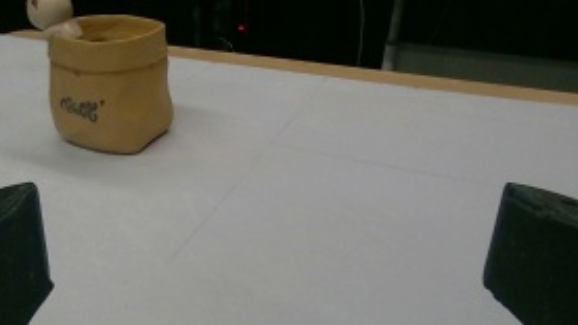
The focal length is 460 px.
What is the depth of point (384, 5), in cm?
155.7
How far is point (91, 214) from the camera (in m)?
0.251
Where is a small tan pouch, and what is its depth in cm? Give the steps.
Pixel: (107, 82)
Edge pixels: (49, 79), (165, 51)
Span in the image = √((165 − 49)² + (79 − 51)²) = 119 px
Physical span ≈ 7.9 cm
Depth = focal length × physical span / span in the image = 460 × 7.9 / 119 = 30.5 cm
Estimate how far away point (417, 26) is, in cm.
159.6
